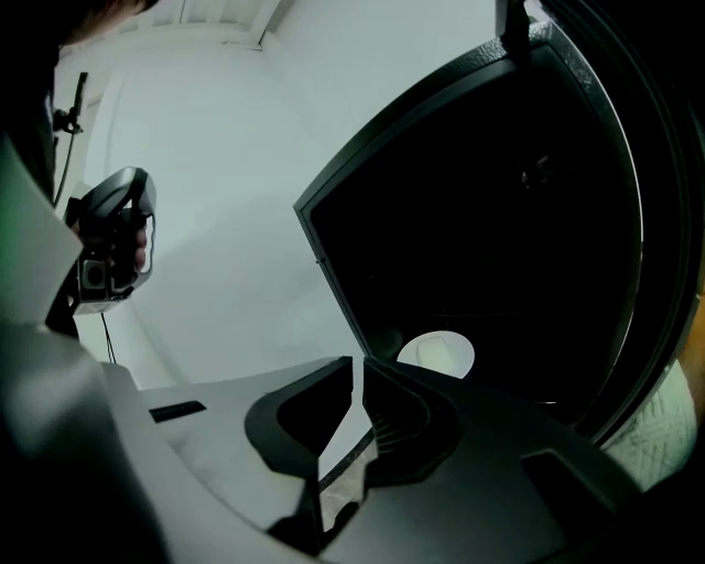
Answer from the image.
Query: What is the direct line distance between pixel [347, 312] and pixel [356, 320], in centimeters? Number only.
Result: 2.1
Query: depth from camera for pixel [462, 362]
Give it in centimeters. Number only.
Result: 24.4
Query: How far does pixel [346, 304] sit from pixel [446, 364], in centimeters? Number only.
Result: 20.7
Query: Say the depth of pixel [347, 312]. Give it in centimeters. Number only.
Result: 28.9
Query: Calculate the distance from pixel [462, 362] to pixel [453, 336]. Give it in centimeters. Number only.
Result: 7.0
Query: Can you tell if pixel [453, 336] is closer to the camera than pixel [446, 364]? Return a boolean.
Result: false
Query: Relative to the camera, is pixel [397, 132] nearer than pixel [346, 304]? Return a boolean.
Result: true
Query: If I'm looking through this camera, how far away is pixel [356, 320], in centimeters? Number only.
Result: 28.3
